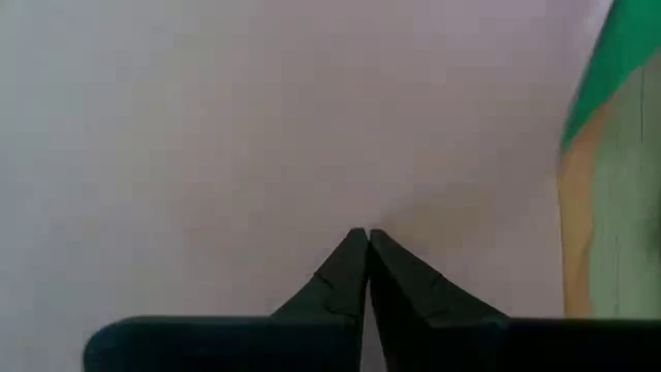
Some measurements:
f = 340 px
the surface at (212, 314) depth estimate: 8.8 centimetres
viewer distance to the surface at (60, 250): 8.5 centimetres
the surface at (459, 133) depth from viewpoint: 11.1 centimetres
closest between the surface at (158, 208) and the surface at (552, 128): the surface at (158, 208)
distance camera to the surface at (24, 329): 8.0 centimetres
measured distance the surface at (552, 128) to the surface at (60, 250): 15.5 centimetres
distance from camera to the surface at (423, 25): 11.9 centimetres
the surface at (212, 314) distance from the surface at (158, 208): 3.2 centimetres
